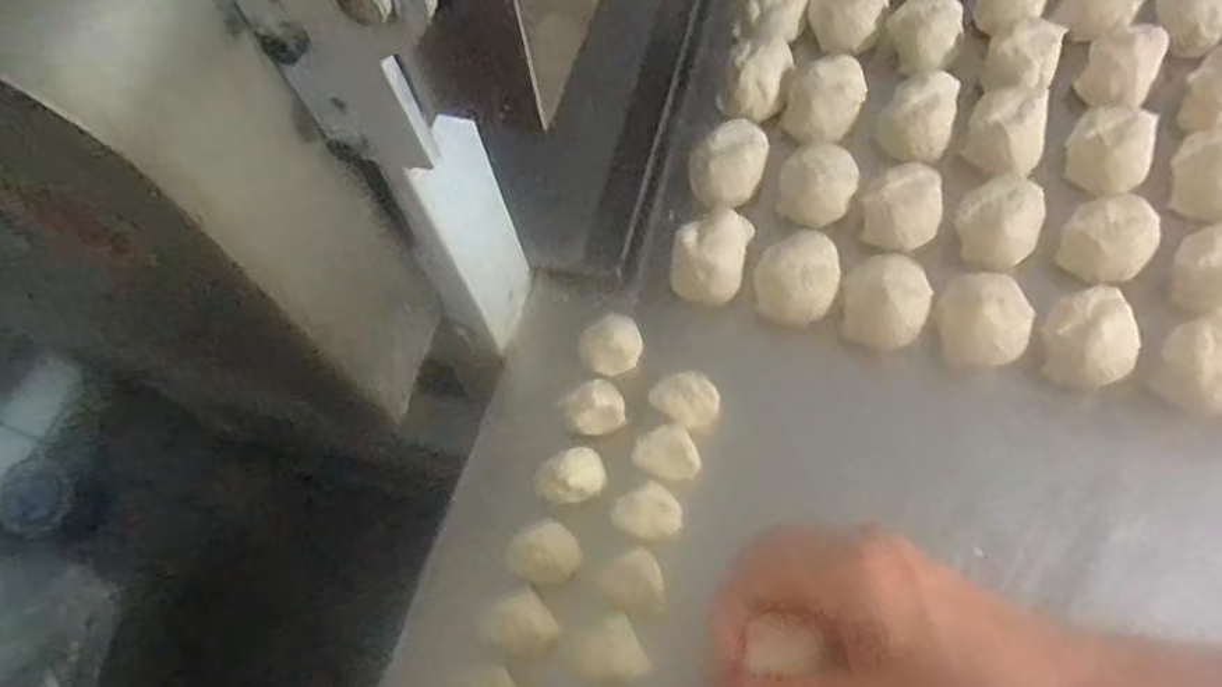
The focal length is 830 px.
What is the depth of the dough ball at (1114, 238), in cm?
47.4
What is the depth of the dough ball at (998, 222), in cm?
48.7
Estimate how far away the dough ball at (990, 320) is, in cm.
46.3
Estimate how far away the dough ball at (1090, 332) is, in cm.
45.4
